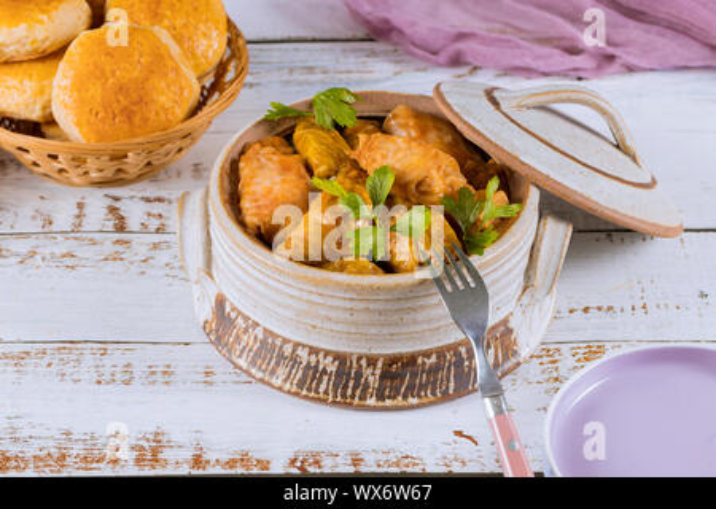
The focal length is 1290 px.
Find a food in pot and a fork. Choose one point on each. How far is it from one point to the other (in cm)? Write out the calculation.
Food in pot: at (371, 188), depth ≈ 80.4 cm
Fork: at (476, 330), depth ≈ 75.9 cm
Difference in the image plane ≈ 10.6 cm
Depth difference = 80.4 − 75.9 = 4.5 cm
Distance = √(difference in the image plane² + depth difference²) = √(10.6² + 4.5²) = 11.5 cm
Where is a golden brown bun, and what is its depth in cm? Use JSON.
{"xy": [123, 85], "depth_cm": 89.0}
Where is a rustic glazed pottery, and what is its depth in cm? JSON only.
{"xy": [360, 309], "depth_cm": 77.5}
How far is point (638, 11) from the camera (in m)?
1.157
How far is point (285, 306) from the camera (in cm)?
79.4
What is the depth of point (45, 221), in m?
0.965
